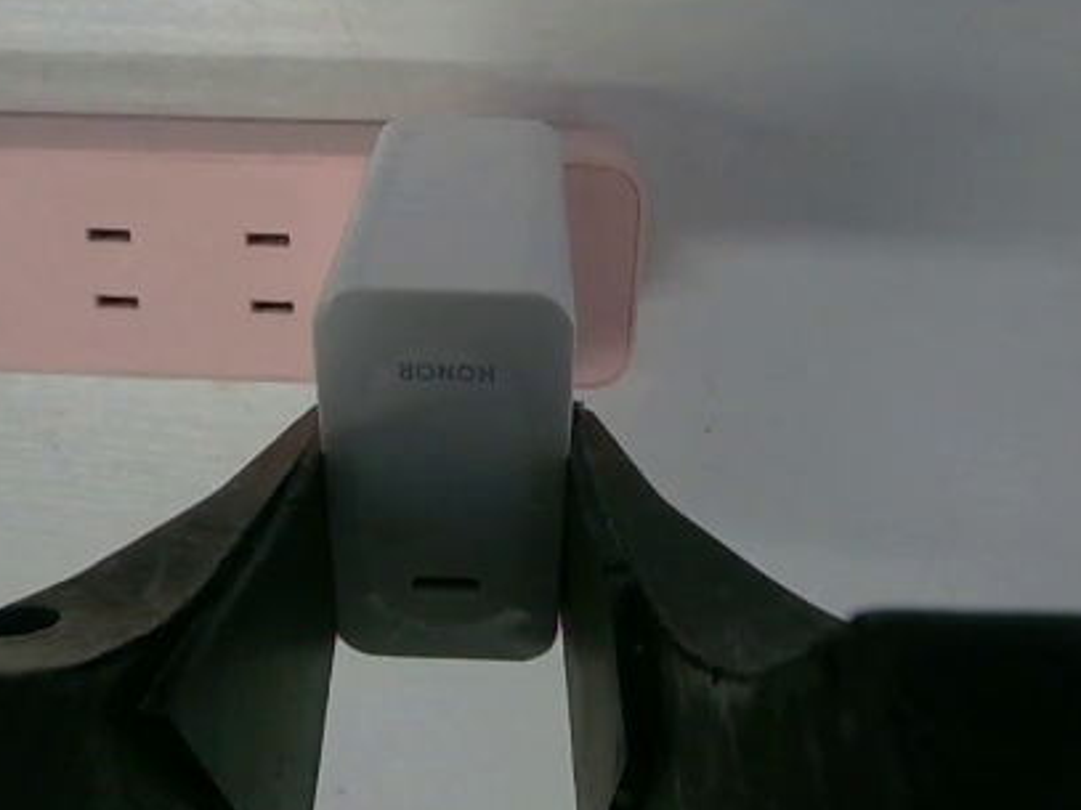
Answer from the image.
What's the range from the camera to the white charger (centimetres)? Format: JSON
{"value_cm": 11.6}

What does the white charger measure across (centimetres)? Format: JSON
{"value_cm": 2.9}

